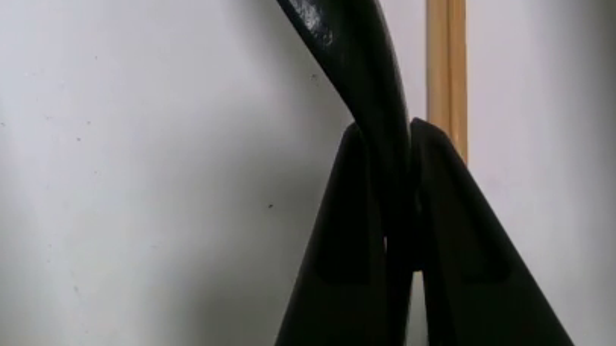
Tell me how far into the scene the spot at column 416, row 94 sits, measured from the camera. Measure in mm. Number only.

162

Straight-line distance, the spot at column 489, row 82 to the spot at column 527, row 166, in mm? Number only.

32

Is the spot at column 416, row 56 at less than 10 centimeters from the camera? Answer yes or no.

No

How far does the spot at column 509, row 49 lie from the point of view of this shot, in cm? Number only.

16.1

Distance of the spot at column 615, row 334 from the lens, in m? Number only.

0.177

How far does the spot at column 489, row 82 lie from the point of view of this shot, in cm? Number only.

16.1

